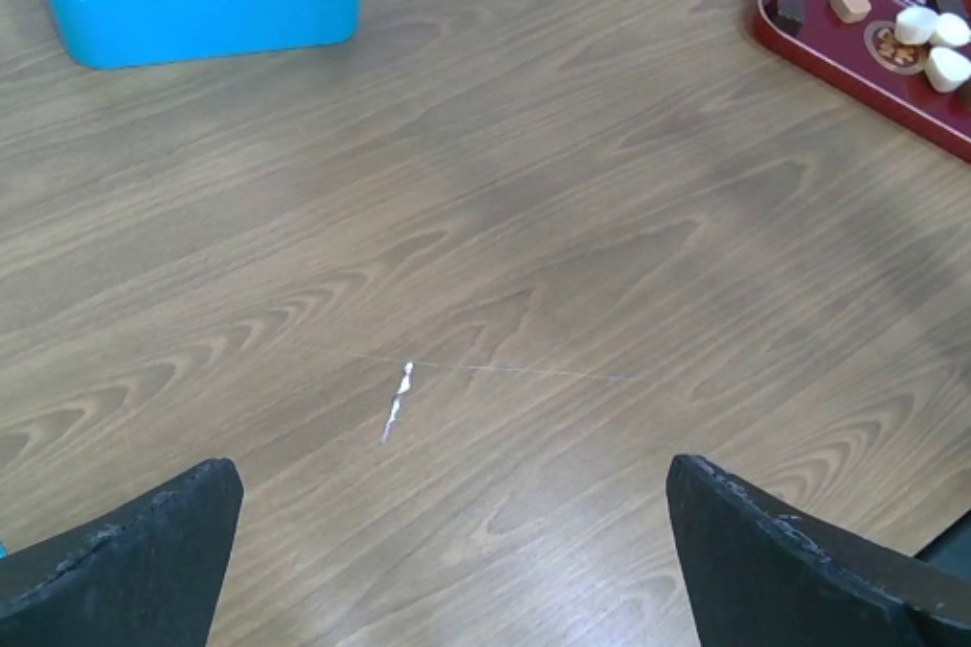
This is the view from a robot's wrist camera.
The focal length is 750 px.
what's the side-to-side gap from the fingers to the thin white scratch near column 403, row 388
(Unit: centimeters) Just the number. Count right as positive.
-2.9

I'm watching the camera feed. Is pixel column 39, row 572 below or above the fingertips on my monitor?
below

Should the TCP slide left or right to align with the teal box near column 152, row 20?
left

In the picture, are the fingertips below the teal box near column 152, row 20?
yes

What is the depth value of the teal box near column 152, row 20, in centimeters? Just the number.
43.8

